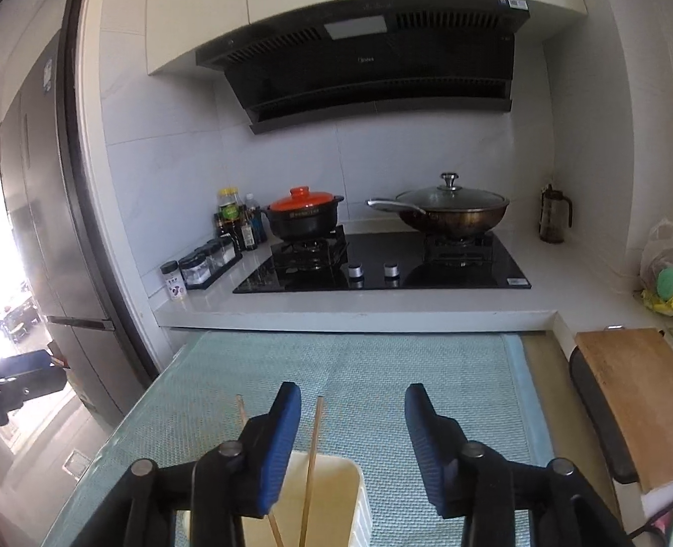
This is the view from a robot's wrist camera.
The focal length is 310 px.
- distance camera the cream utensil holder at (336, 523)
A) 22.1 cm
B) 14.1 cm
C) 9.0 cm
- A
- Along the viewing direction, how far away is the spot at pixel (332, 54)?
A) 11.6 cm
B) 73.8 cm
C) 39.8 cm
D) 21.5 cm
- B
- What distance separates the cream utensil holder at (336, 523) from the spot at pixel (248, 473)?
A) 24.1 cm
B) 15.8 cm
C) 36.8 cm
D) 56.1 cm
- A
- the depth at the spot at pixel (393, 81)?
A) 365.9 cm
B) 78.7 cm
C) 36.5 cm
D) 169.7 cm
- B
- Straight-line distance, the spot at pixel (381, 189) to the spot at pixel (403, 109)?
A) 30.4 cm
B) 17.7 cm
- A
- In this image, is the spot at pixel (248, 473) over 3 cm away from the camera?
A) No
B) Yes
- B
